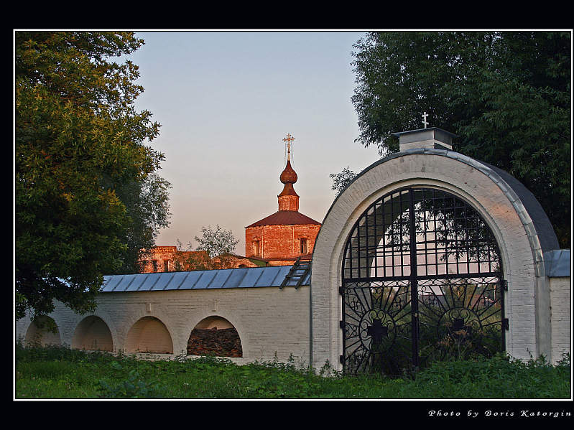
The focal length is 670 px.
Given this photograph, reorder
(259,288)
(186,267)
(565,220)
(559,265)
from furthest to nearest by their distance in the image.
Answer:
(186,267), (565,220), (259,288), (559,265)

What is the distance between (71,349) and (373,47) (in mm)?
12897

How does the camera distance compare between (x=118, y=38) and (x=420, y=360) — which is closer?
(x=420, y=360)

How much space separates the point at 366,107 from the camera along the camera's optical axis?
21040 mm

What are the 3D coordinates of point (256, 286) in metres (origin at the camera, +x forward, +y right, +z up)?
(14.57, -0.67, -1.57)

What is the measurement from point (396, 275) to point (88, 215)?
599 centimetres

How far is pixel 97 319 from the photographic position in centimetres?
1831

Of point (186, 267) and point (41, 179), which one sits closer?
point (41, 179)

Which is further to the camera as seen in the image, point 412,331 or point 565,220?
point 565,220

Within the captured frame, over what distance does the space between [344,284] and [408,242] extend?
1.53 meters

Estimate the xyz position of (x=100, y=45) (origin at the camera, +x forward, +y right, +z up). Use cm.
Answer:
(1534, -428, 388)

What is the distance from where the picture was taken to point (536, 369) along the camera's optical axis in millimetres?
10106

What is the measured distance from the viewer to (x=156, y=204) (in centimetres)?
2987

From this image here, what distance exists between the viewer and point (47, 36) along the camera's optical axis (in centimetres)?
1394

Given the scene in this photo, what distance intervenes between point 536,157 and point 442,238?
4356 mm

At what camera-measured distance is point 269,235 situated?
5020 cm

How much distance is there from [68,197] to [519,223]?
791 cm

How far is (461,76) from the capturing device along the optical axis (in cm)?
1908

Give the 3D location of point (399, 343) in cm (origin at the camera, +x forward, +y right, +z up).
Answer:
(1260, 212, -243)

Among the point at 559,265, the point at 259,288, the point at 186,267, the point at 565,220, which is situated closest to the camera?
the point at 559,265

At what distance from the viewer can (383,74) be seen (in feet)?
67.2

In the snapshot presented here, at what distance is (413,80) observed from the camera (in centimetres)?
2000

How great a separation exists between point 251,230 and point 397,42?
3293 centimetres
